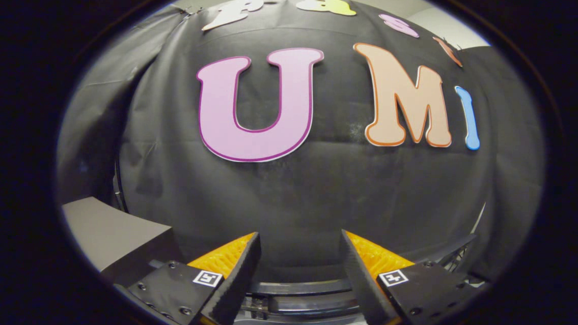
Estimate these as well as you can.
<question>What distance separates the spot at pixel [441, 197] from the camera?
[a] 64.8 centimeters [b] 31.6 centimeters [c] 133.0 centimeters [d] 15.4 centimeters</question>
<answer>b</answer>
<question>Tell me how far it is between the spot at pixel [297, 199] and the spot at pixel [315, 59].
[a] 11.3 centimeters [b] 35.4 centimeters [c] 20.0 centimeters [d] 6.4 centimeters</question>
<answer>b</answer>
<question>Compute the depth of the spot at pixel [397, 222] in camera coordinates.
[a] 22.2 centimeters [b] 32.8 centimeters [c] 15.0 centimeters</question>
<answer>b</answer>
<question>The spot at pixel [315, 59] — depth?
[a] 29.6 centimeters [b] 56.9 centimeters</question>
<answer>a</answer>
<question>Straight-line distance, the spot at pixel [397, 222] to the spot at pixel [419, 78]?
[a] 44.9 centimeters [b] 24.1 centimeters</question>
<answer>a</answer>
